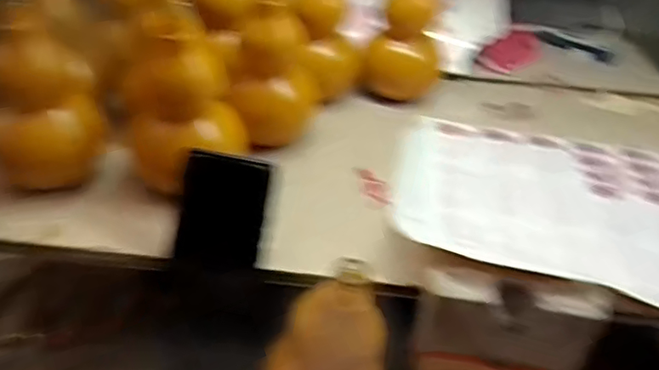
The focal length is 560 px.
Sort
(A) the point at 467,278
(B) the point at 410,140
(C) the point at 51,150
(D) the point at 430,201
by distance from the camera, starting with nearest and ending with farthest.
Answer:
(A) the point at 467,278
(C) the point at 51,150
(D) the point at 430,201
(B) the point at 410,140

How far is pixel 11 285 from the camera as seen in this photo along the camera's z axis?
0.575m

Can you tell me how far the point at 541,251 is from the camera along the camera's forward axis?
501 millimetres

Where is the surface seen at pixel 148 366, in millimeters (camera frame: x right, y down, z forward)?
(-164, 163, 512)

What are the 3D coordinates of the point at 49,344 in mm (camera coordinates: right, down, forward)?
(-261, 148, 524)

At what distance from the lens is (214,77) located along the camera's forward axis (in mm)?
466

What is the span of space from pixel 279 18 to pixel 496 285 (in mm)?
305

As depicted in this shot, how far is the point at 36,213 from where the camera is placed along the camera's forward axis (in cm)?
48.1

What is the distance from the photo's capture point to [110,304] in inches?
21.57

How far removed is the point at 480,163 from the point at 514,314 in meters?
0.197

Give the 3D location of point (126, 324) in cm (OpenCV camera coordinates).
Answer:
(-19.3, 13.2, 53.6)

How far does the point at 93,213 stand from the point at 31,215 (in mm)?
51

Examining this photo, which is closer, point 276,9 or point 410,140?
point 276,9

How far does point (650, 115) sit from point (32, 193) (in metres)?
0.679

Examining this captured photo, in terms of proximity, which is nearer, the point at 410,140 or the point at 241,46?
the point at 241,46

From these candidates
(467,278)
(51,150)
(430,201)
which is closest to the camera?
(467,278)

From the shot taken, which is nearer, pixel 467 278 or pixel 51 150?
pixel 467 278

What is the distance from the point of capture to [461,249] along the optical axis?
499mm

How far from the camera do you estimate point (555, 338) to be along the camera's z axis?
17.17 inches

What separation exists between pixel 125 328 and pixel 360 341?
0.789 feet

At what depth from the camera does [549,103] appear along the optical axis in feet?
2.412

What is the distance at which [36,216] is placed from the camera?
0.478 metres

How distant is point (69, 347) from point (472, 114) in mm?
534
